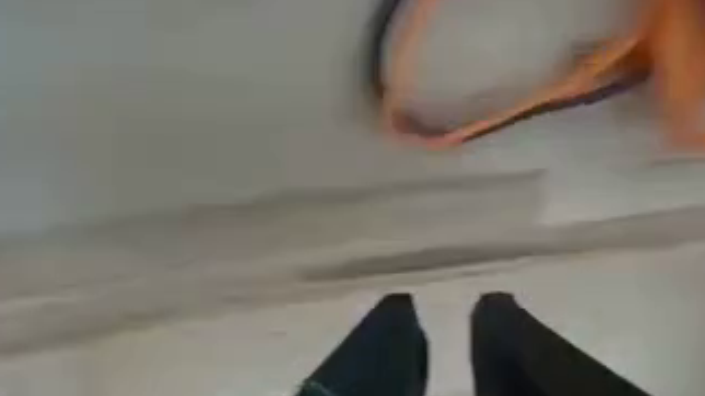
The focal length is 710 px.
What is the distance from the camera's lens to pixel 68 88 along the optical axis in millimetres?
125

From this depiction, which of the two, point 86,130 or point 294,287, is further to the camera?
point 294,287

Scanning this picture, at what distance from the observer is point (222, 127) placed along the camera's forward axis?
5.32 inches

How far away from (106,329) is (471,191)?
0.265ft

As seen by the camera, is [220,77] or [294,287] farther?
[294,287]

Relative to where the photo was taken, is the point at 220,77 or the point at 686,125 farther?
the point at 686,125

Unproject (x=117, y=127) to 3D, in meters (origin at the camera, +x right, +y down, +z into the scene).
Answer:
(-0.042, -0.012, 0.130)

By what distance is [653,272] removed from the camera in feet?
0.594

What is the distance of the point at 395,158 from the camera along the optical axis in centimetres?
14.8

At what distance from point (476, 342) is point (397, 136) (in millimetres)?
58

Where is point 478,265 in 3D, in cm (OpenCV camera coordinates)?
(2.9, 1.6, 16.4)

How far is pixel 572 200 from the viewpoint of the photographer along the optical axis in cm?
16.5

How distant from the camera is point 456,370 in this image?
174mm

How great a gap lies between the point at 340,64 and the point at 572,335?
96 mm

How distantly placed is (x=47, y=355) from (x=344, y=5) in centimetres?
8.9

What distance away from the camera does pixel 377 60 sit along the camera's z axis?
138mm

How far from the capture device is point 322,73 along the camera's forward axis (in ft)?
0.448

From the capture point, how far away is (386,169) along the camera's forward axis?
5.82 inches

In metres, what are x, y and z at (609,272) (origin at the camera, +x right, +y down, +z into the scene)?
(0.065, 0.019, 0.177)

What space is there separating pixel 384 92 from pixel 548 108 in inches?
1.48
